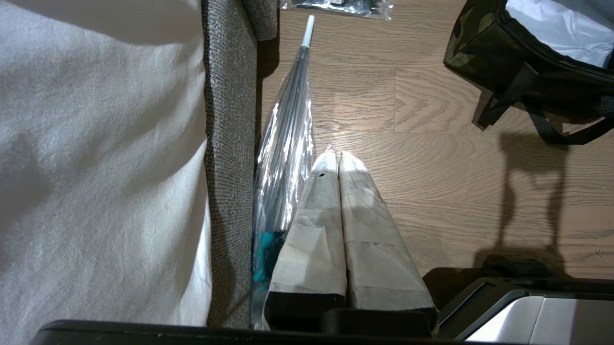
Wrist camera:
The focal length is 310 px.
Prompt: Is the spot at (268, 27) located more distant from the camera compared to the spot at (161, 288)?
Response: yes

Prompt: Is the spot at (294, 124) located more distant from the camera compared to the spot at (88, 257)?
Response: yes

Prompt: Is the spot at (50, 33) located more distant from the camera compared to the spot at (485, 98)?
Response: no

